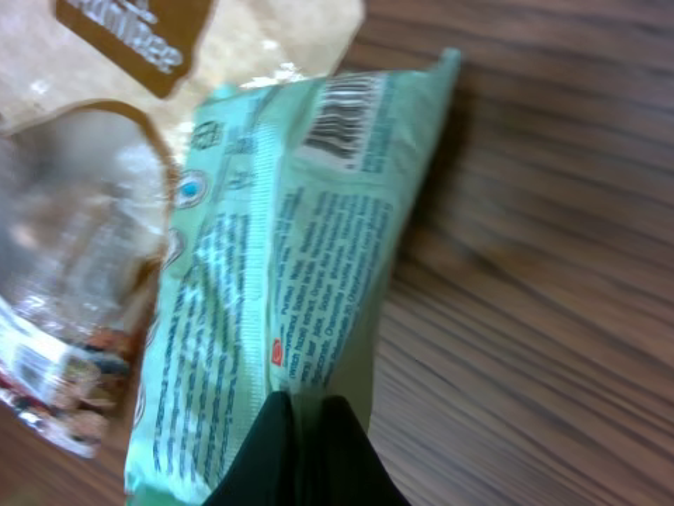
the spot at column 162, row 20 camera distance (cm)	16
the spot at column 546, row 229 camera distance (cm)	13
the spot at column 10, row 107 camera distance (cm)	18
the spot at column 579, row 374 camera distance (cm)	13
